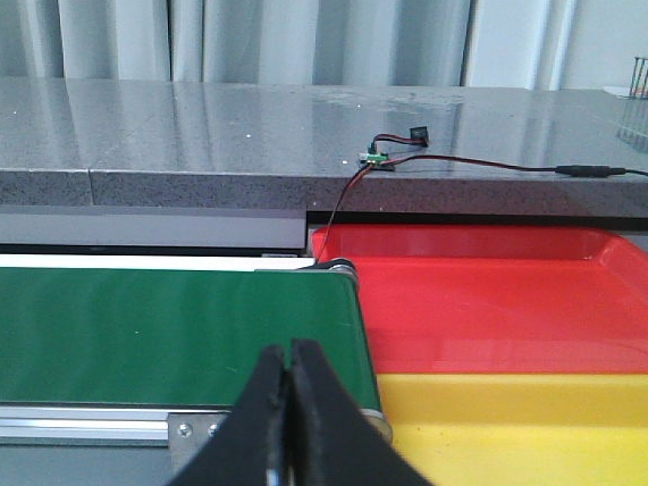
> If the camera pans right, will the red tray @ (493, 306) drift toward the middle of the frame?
Yes.
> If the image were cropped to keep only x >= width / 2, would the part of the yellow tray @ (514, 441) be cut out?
No.
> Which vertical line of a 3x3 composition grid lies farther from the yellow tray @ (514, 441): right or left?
Left.
